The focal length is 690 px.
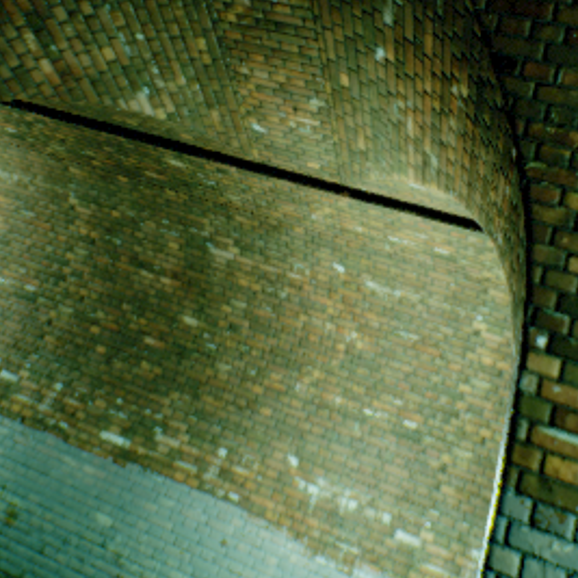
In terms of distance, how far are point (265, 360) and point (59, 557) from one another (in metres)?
2.82

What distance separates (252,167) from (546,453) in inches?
172

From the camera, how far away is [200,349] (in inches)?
333

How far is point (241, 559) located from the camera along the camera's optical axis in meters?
7.71

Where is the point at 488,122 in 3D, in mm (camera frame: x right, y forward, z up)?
(1045, 3452, 877)

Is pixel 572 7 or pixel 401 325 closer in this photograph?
pixel 572 7

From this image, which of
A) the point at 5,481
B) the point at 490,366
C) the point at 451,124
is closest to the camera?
the point at 451,124

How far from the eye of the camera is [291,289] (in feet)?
25.8

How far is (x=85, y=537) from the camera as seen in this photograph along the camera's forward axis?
26.5ft

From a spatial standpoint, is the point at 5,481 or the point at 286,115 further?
the point at 5,481

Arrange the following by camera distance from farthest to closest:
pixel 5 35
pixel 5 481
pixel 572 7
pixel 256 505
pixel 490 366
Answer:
pixel 5 481 > pixel 256 505 > pixel 490 366 > pixel 5 35 > pixel 572 7

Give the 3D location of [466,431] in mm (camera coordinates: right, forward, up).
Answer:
(1872, 7504, -1408)

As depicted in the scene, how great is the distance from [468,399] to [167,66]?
4.55m

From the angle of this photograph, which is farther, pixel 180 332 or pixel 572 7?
pixel 180 332

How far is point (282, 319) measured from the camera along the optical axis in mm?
8056

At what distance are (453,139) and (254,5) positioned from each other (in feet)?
5.73

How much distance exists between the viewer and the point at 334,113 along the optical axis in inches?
211

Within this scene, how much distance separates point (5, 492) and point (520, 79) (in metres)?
7.45

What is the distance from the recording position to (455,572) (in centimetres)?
729

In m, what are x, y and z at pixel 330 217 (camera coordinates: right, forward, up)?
(0.41, 6.68, 0.73)

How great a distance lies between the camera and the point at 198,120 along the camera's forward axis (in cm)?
608

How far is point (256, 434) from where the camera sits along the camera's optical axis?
8.14 meters

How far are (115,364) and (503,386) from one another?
448 cm
